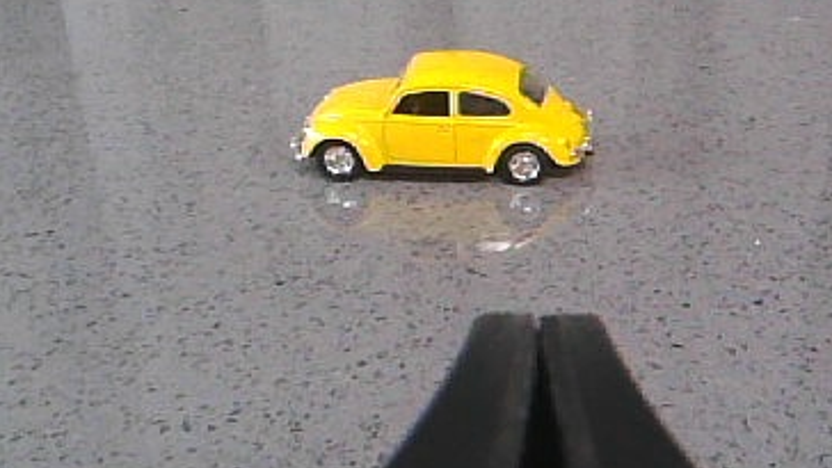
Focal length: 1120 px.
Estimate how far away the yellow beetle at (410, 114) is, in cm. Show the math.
True size ≈ 10.4 cm
Endpoints: (312, 112), (591, 119)
Size in pixels = √((591 - 312)² + (119 - 112)²) = 279 px
Distance = focal length · true size / size in pixels = 1120 · 10.4 / 279 = 41.7 cm
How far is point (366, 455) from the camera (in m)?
0.279
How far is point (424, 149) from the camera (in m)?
0.408
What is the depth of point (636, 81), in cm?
50.1
